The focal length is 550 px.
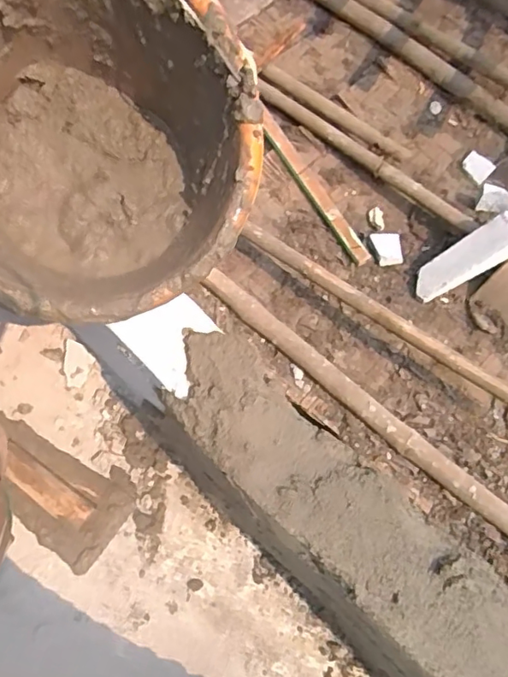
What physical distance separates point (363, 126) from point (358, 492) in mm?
1268

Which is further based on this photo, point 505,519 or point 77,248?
point 505,519

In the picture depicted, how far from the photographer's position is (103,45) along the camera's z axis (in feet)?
1.514

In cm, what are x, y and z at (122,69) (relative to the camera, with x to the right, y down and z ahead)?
(-11.6, -23.7, 49.3)

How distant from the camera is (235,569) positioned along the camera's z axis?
0.636 m

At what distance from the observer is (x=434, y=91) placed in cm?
161.5

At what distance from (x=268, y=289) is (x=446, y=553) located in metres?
0.984

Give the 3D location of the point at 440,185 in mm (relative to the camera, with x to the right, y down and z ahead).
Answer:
(510, -421, 1539)

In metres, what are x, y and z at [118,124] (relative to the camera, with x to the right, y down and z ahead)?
(-0.121, -0.191, 0.497)

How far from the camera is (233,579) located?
63.2 cm

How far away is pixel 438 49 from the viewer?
1.631 meters

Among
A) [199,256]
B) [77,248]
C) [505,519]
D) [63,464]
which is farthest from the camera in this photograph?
[505,519]

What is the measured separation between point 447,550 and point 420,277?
1.033 meters

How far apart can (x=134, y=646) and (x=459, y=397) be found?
0.903 meters

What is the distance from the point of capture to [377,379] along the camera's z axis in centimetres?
126.2

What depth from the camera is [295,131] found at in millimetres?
1519

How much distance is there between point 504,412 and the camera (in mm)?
1226

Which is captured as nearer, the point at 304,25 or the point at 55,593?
the point at 55,593

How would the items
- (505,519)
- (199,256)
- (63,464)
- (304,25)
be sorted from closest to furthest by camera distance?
(199,256) < (63,464) < (505,519) < (304,25)

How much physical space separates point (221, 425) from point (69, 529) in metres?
0.288

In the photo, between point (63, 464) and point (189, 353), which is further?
point (63, 464)

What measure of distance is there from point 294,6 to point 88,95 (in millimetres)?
1495

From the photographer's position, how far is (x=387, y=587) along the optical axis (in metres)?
0.406
